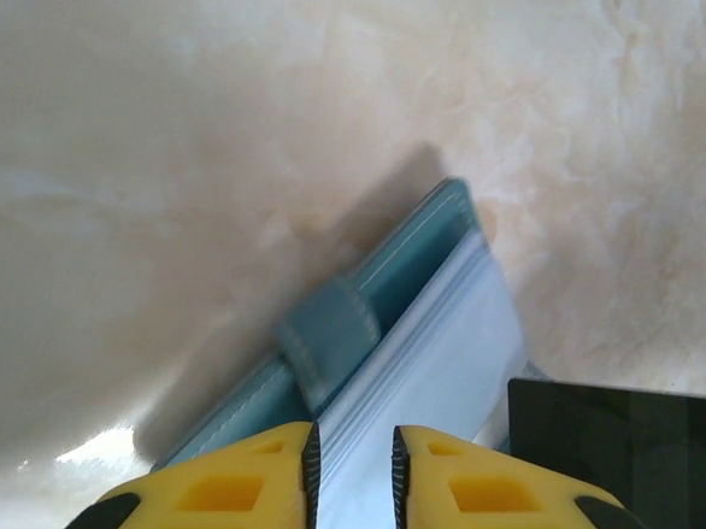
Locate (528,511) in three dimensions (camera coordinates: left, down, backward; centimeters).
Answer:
(-2.4, 3.4, -6.4)

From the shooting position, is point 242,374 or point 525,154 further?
point 525,154

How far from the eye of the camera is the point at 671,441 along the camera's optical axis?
4.85 inches

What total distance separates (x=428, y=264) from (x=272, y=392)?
0.050 meters

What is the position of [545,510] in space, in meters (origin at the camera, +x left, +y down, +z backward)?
(-0.025, 0.032, -0.060)

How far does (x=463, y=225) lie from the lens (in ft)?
0.416

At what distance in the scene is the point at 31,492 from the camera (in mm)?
92

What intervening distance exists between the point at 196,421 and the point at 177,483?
45 millimetres

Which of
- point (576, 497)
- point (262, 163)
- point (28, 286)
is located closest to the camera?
point (576, 497)

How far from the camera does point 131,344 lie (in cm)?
9.8

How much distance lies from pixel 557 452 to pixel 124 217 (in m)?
0.135

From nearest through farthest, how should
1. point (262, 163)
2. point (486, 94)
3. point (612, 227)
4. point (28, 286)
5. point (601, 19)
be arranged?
1. point (28, 286)
2. point (262, 163)
3. point (486, 94)
4. point (601, 19)
5. point (612, 227)

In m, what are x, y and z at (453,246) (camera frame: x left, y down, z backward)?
(-0.027, -0.005, -0.126)

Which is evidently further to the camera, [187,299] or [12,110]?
[187,299]

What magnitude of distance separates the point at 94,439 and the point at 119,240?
4.2cm

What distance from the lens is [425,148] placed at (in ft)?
0.433

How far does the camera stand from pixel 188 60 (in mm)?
93

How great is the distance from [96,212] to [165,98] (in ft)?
0.084

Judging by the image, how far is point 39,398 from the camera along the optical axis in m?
0.090

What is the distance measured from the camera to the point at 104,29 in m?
0.084

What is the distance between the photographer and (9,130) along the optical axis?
80mm

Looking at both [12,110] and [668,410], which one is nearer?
[12,110]

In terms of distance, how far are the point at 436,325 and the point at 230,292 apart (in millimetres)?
52
